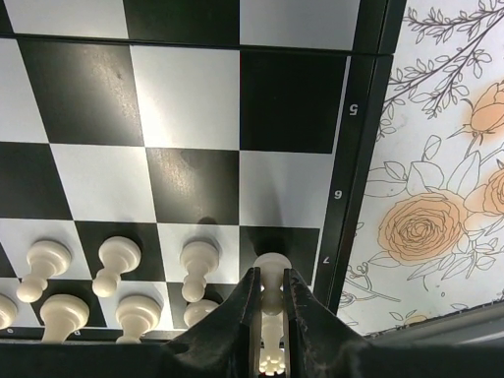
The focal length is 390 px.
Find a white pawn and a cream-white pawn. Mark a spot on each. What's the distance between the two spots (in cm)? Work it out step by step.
White pawn: at (119, 253), depth ≈ 15.0 cm
Cream-white pawn: at (139, 312), depth ≈ 16.7 cm
Difference in the image plane ≈ 2.7 cm
Depth difference = 16.7 − 15.0 = 1.7 cm
Distance = √(difference in the image plane² + depth difference²) = √(2.7² + 1.7²) = 3.2 cm
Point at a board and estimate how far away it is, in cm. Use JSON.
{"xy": [165, 120], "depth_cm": 12.3}
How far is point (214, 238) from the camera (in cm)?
15.3
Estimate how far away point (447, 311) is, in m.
0.21
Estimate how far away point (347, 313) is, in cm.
20.6
